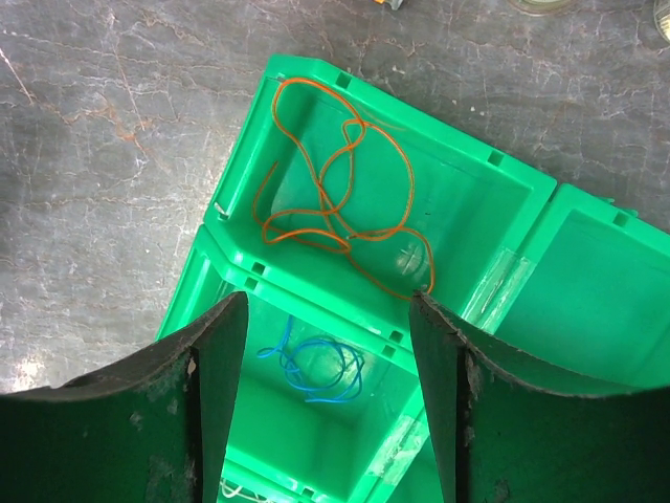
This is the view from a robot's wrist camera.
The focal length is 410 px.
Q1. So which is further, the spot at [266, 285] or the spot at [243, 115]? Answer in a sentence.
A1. My answer is the spot at [243, 115].

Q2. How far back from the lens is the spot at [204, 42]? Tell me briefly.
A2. 28.8 centimetres from the camera.

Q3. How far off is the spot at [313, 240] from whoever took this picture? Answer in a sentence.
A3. I'd estimate 30.2 centimetres.

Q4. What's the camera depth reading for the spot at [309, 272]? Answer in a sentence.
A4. The camera is 24.7 centimetres from the spot at [309, 272].

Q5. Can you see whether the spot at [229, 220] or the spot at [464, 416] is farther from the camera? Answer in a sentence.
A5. The spot at [229, 220] is deeper.

